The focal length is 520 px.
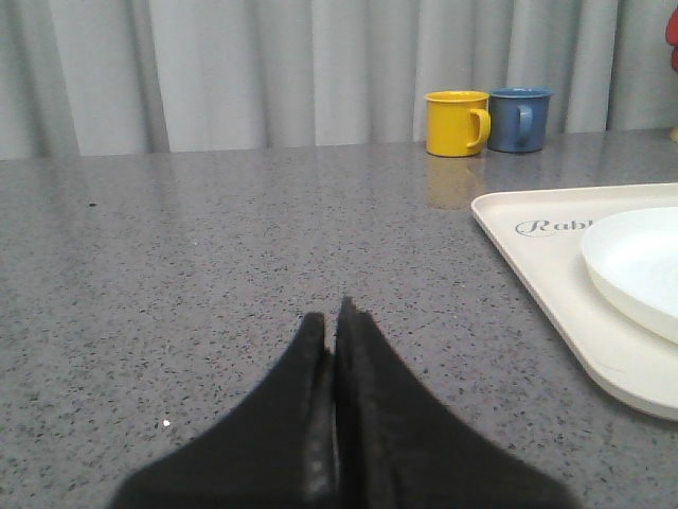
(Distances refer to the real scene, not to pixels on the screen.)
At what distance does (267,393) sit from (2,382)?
0.24 metres

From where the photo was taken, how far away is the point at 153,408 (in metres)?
0.23

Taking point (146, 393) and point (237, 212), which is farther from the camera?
point (237, 212)

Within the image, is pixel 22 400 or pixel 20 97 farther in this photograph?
pixel 20 97

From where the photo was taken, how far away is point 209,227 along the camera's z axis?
440mm

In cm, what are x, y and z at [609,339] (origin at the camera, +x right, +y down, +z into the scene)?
(13.6, 5.5, 26.4)

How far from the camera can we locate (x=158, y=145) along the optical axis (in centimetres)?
70.9

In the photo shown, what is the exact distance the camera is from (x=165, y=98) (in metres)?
0.67

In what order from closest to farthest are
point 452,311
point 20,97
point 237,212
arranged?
point 452,311, point 237,212, point 20,97

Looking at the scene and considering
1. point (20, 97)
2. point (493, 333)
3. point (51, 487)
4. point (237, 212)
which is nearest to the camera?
point (51, 487)

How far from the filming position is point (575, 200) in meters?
0.45

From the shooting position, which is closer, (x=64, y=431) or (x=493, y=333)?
(x=64, y=431)

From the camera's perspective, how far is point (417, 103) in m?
0.70

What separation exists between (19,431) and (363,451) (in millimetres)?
217

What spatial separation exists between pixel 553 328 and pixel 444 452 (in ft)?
0.79

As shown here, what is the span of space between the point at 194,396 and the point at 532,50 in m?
0.62

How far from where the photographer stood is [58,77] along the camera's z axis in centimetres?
66.2

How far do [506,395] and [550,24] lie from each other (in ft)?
1.91

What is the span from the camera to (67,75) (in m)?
0.65

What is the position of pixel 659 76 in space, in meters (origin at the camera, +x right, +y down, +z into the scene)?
(0.421, -0.203, 0.690)

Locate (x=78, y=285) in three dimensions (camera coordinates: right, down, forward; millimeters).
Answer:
(-175, 37, 352)

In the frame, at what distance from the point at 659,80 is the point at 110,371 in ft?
2.42

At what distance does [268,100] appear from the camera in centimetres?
69.0
